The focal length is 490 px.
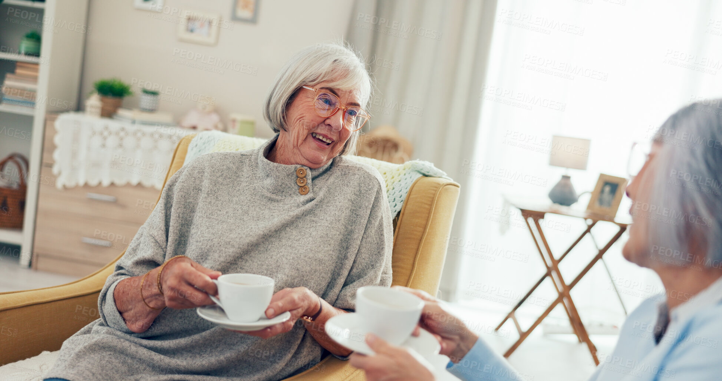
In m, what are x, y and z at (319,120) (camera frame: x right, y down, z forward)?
(-0.11, -0.19, 1.35)

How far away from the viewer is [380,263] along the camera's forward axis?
1.23m

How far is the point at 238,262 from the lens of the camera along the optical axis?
122cm

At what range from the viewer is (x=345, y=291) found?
3.94 ft

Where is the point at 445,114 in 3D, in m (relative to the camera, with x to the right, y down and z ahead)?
(0.58, -0.52, 3.37)

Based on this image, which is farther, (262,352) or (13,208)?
(13,208)

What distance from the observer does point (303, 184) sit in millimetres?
1302

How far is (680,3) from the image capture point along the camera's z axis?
300 cm

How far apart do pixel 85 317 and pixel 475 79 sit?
8.85 ft

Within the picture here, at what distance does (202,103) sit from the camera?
128 inches

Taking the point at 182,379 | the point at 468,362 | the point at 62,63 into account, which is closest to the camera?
the point at 468,362

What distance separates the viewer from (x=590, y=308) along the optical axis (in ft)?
10.6

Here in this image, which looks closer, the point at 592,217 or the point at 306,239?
the point at 306,239

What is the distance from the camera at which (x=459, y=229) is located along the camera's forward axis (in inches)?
133

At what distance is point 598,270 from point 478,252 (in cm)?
77

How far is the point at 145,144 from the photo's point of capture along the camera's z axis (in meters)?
2.83

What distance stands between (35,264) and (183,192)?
7.65 ft

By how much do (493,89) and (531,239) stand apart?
40.7 inches

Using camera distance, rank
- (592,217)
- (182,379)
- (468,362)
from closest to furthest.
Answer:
(468,362) → (182,379) → (592,217)

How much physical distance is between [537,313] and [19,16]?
3990 mm

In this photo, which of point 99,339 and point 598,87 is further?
point 598,87

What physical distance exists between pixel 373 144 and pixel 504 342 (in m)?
1.47

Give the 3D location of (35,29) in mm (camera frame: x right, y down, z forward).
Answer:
(-2118, -1046, 3211)
